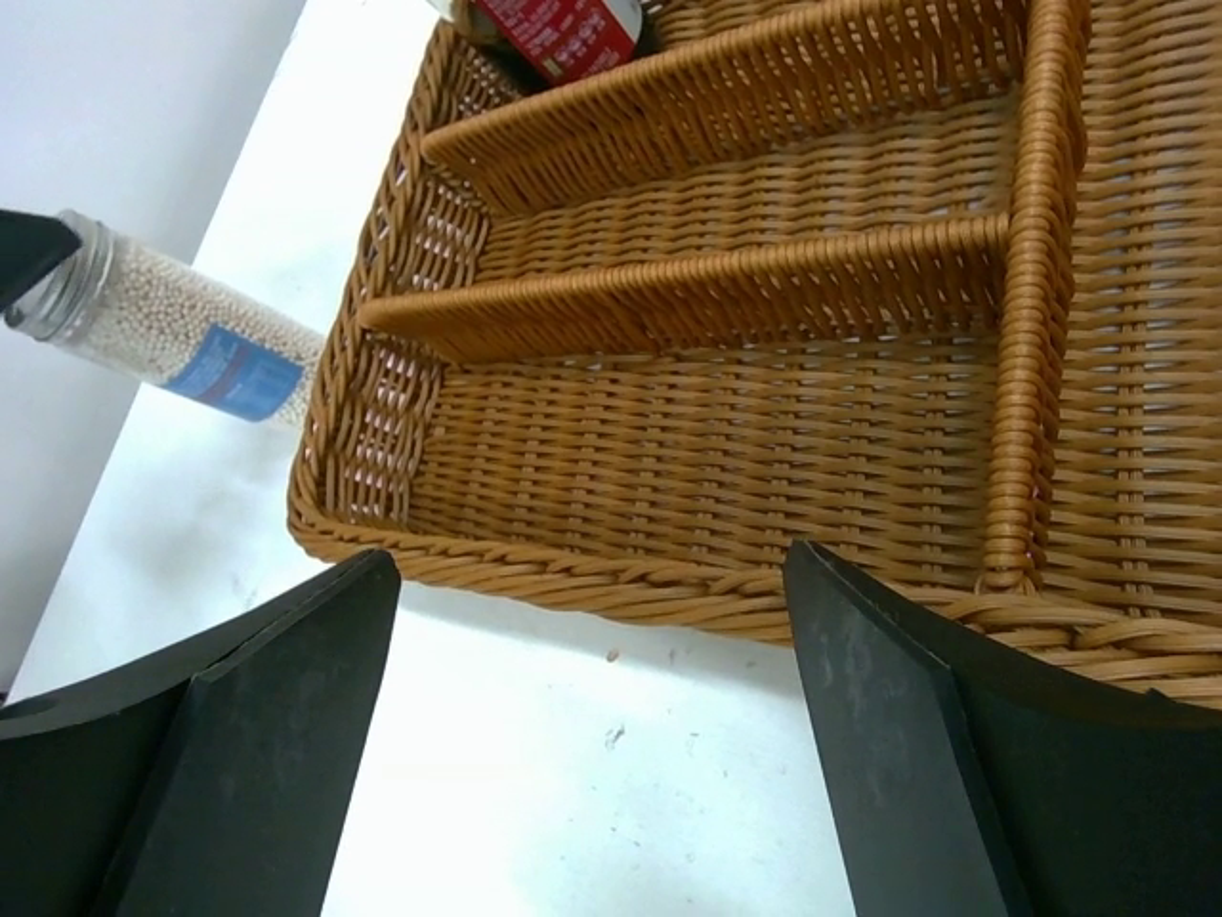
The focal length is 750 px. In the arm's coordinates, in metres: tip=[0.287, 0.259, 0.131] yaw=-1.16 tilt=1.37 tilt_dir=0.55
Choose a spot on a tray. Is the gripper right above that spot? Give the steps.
Tray: pixel (638, 488)
Where the gripper would land: (707, 612)
Offset right in the picture ≈ -0.050 m
Offset up in the picture ≈ 0.065 m
Picture right, in the arm's axes = (cos(yaw), sin(yaw)) = (cos(-1.16), sin(-1.16)) = (0.399, -0.917)
Picture up, in the arm's axes = (-sin(yaw), cos(yaw)) = (0.917, 0.399)
Move = offset right × picture right + offset up × picture up = -0.050 × (0.399, -0.917) + 0.065 × (0.917, 0.399) = (0.040, 0.072) m
Goal = tip + move = (0.287, 0.259) + (0.040, 0.072) = (0.327, 0.331) m
Distance to move = √(0.040² + 0.072²) = 0.082 m
Lined up (within 0.02 m)? 0.082 ≥ 0.02, so no
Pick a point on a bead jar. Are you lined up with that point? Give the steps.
Bead jar: pixel (121, 304)
Where the gripper would land: (707, 612)
Offset right in the picture ≈ -0.234 m
Offset up in the picture ≈ 0.157 m
Picture right, in the arm's axes = (cos(yaw), sin(yaw)) = (cos(-1.16), sin(-1.16)) = (0.399, -0.917)
Picture up, in the arm's axes = (-sin(yaw), cos(yaw)) = (0.917, 0.399)
Move = offset right × picture right + offset up × picture up = -0.234 × (0.399, -0.917) + 0.157 × (0.917, 0.399) = (0.051, 0.277) m
Goal = tip + move = (0.287, 0.259) + (0.051, 0.277) = (0.338, 0.536) m
Distance to move = √(0.051² + 0.277²) = 0.282 m
Lined up (within 0.02 m)? 0.282 ≥ 0.02, so no
